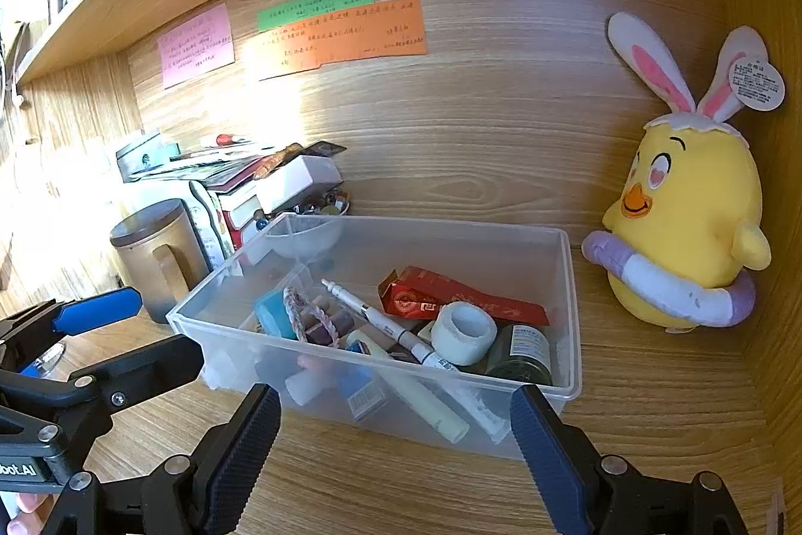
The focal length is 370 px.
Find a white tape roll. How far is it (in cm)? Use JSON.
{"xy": [464, 332], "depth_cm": 23.8}
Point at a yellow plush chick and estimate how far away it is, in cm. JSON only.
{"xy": [691, 241], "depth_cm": 18.5}
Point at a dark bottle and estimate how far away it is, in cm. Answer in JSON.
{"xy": [525, 354], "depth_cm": 19.2}
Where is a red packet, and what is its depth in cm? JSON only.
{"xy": [428, 290], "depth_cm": 27.8}
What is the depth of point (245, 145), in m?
0.376
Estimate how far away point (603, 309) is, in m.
0.288
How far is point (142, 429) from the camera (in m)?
0.234
